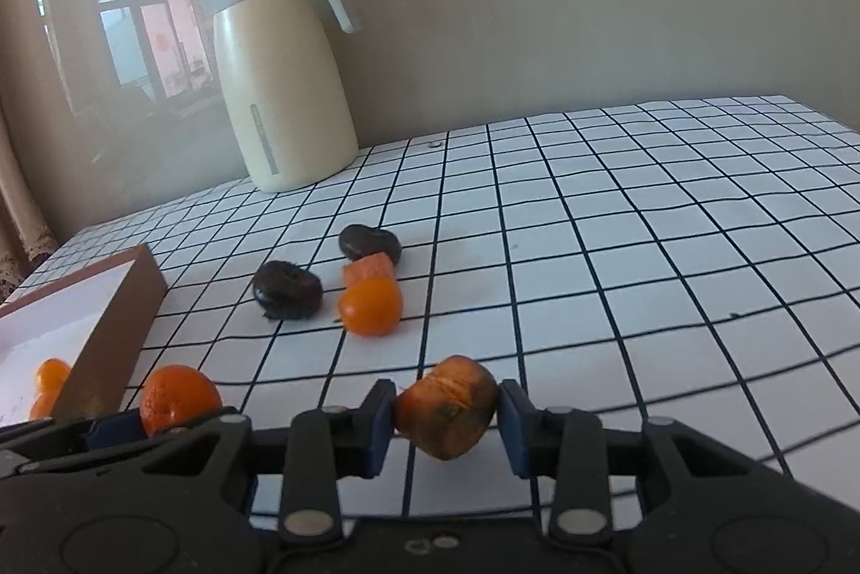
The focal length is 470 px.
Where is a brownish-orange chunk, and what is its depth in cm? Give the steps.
Position in the image: (446, 406)
Edges: (411, 442), (490, 374)
Apparent size = sqrt((490 - 411)^2 + (442 - 374)^2) = 104 px
Actual size ≈ 3.1 cm
Depth = focal length * actual size / apparent size = 470 * 3.1 / 104 = 14.0 cm
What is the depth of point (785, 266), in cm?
21.5
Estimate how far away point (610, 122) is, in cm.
46.4
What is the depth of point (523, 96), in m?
0.529
